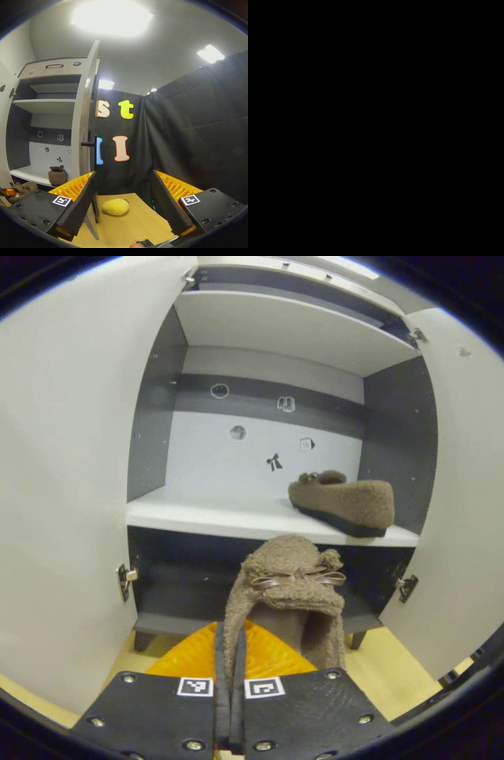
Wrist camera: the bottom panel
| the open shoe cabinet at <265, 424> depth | 495mm |
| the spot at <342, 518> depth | 291mm |
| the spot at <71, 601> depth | 146mm |
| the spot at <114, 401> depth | 188mm |
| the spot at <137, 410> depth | 264mm |
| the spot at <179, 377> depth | 419mm |
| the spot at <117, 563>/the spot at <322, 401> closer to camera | the spot at <117, 563> |
